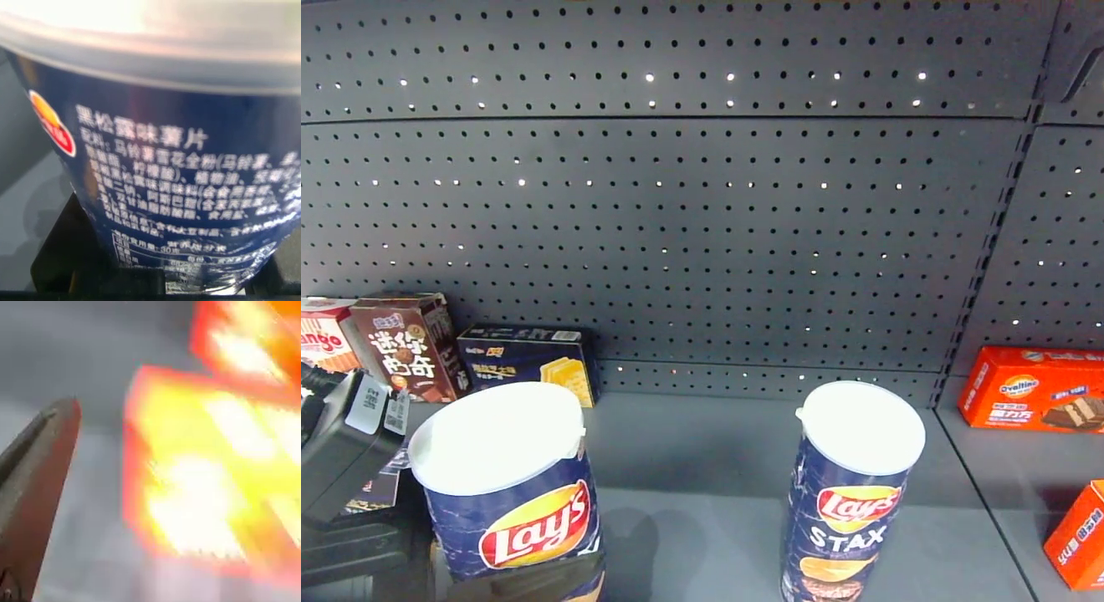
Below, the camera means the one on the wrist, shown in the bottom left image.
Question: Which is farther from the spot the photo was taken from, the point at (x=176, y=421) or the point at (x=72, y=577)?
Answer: The point at (x=72, y=577)

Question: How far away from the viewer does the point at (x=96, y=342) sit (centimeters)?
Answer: About 40.3 centimeters

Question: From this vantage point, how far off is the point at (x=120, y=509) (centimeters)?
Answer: About 28.9 centimeters

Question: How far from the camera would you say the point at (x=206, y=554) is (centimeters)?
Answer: About 26.7 centimeters

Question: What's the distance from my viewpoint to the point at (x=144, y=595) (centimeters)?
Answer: About 25.2 centimeters

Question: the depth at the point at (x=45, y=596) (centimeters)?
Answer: About 25.1 centimeters

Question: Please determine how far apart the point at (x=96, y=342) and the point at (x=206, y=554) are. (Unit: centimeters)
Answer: About 23.5 centimeters

